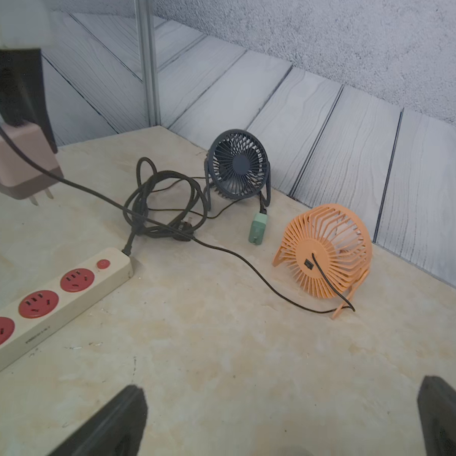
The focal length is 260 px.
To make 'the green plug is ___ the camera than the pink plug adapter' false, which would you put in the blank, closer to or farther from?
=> closer to
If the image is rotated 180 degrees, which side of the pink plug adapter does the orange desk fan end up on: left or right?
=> left
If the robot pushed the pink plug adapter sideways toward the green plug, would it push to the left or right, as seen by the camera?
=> right
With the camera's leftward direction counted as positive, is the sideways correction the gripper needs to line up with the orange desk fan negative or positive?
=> negative
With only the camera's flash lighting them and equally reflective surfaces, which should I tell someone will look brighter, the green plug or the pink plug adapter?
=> the pink plug adapter
